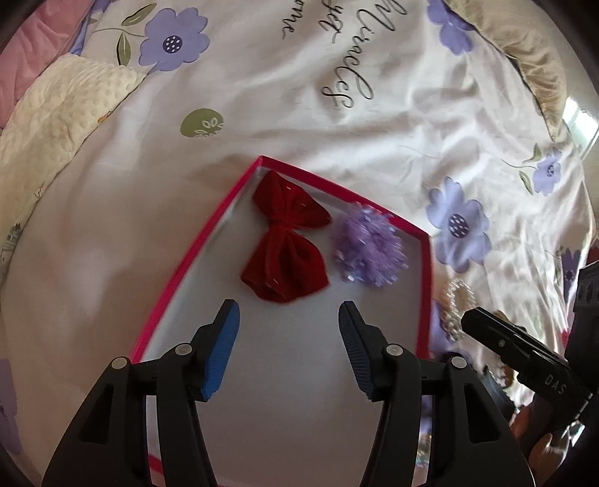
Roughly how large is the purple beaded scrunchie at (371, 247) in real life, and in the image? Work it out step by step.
Real size: about 8.5 cm
Edge pixels: (356, 202), (378, 287)
Size in pixels = sqrt((378 - 356)^2 + (287 - 202)^2) = 88 px
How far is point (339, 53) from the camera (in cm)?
24.2
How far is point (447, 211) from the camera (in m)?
0.30
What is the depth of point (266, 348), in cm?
16.3
